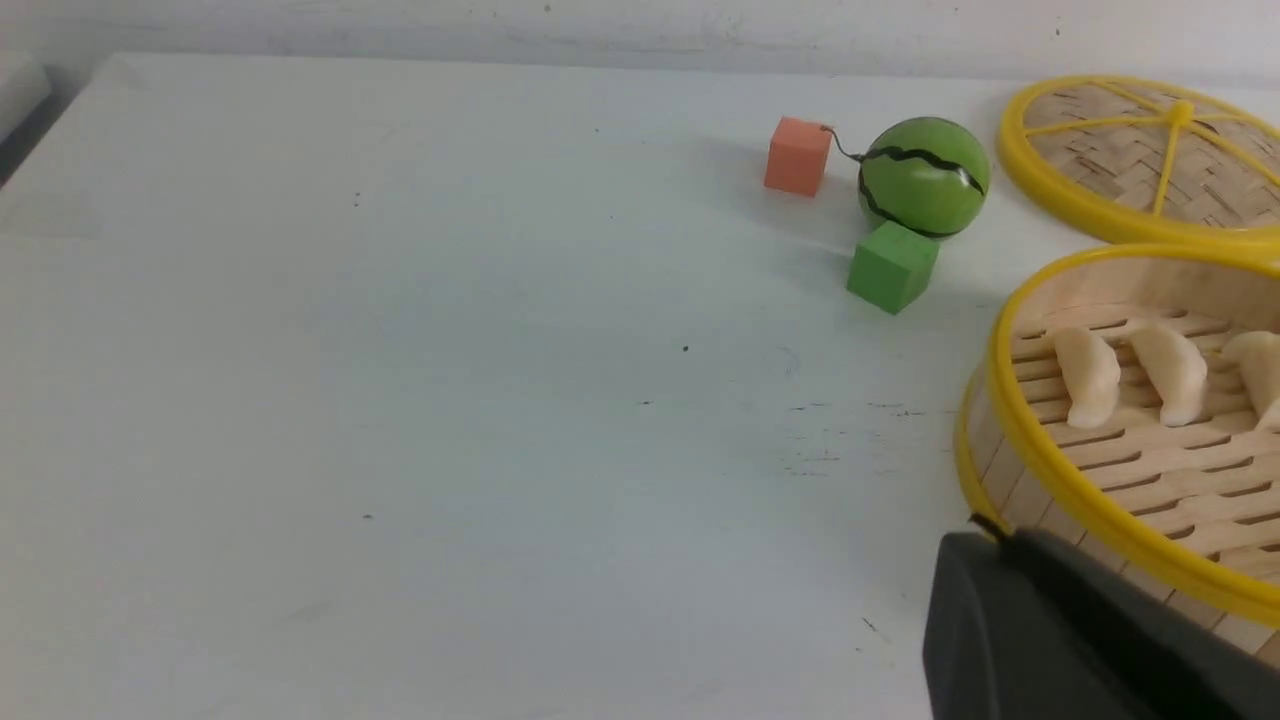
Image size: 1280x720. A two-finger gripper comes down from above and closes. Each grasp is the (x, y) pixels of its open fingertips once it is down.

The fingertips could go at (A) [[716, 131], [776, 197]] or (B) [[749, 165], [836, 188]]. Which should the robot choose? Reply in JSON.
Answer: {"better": "B", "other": "slips"}

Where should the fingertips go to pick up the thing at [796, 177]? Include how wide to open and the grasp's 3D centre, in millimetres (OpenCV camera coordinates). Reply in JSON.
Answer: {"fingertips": [[747, 148], [848, 189]], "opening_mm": 78, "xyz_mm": [102, -136, 604]}

